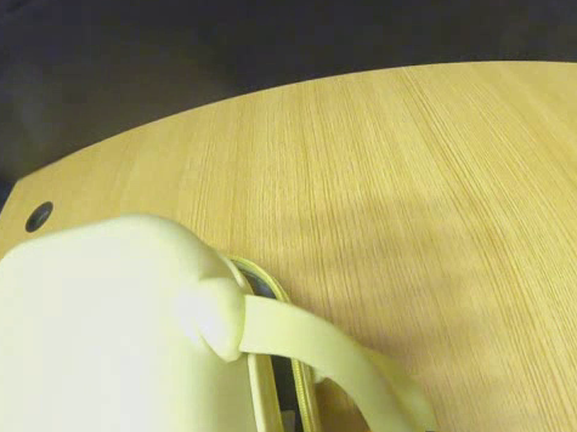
| viewer distance to the wooden desk @ x=558, y=268 (cm) | 23 |
| the spot at x=507, y=202 minus the spot at x=513, y=367 depth (cm) | 9 |
| farther from viewpoint the spot at x=507, y=113 vs the spot at x=499, y=348 | spot at x=507, y=113 |
| estimated depth of the spot at x=474, y=401 (cm) | 19 |
